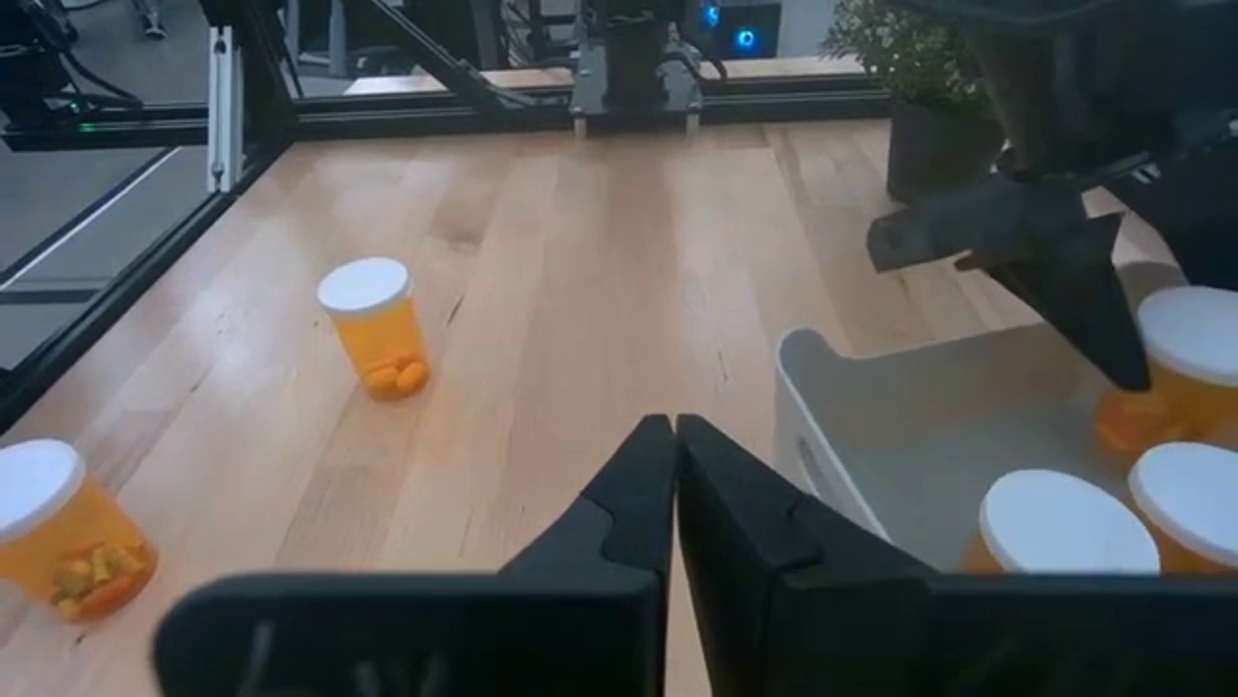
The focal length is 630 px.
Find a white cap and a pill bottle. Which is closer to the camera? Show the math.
White cap: pixel (1059, 529), depth ≈ 18.7 cm
Pill bottle: pixel (368, 287), depth ≈ 31.5 cm
Depths: 18.7 < 31.5
Closer to the camera: white cap
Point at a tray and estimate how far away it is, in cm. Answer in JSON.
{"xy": [910, 424], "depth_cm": 30.4}
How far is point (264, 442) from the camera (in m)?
0.322
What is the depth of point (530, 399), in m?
0.337
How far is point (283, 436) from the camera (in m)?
0.325
